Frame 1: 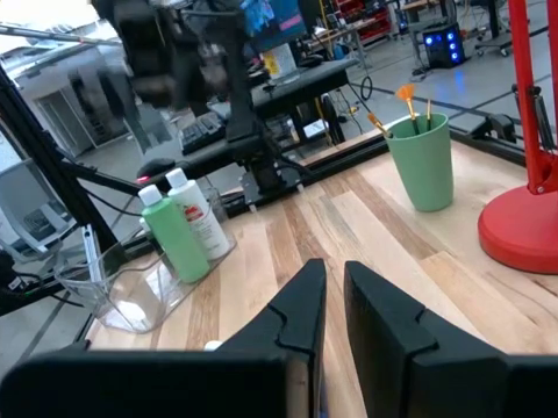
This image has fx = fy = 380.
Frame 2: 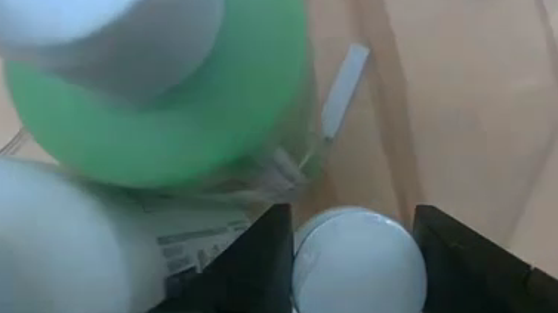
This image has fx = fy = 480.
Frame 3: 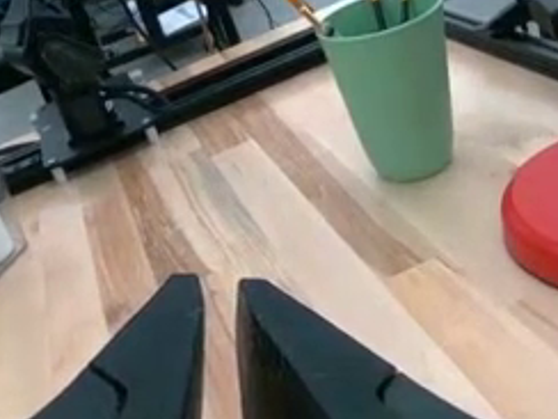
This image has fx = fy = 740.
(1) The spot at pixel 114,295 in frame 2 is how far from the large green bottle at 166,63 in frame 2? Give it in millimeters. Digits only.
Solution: 36
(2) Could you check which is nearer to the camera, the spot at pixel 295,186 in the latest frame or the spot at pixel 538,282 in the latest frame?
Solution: spot at pixel 538,282 in the latest frame
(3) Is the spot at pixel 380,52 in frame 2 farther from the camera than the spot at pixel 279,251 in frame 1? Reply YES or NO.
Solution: NO
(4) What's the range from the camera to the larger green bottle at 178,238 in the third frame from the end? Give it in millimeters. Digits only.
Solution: 595
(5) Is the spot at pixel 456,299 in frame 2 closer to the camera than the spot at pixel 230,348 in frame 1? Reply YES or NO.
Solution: NO
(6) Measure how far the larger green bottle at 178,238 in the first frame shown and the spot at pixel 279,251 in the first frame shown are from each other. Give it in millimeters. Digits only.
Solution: 158
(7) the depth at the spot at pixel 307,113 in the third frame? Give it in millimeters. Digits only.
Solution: 729
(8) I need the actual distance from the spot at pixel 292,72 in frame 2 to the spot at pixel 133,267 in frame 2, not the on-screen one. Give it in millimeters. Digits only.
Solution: 40
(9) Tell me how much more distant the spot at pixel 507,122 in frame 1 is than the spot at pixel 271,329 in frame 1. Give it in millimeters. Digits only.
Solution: 527
